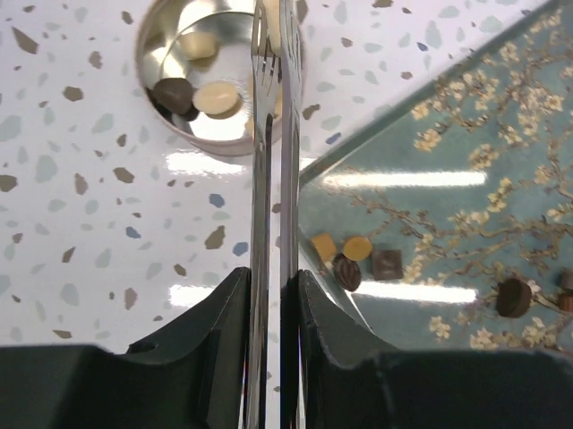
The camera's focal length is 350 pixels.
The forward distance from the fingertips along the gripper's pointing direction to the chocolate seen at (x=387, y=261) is 10 centimetres.
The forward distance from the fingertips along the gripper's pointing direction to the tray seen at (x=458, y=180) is 16 centimetres.
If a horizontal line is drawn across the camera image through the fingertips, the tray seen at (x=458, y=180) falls above it.
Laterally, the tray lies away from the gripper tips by 17 centimetres to the right.
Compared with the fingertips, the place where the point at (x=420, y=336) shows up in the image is lower.
